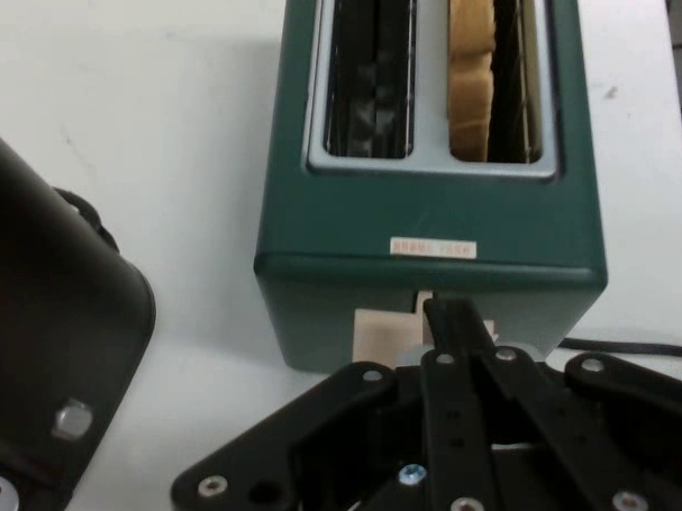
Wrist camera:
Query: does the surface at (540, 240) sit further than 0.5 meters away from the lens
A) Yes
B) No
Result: B) No
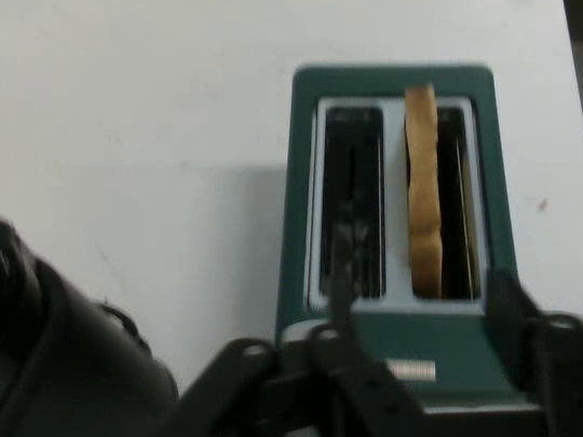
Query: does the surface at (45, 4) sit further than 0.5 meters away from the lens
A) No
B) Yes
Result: B) Yes
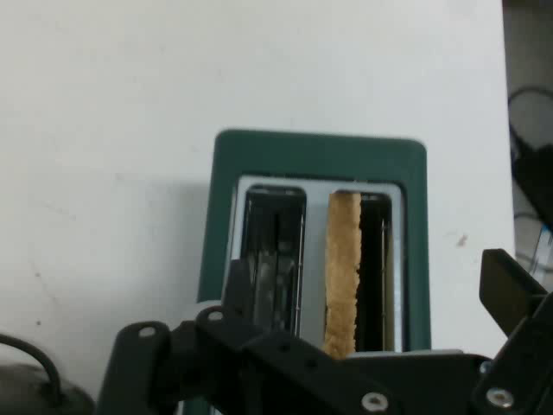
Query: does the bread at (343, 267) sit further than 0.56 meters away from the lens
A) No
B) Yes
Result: A) No
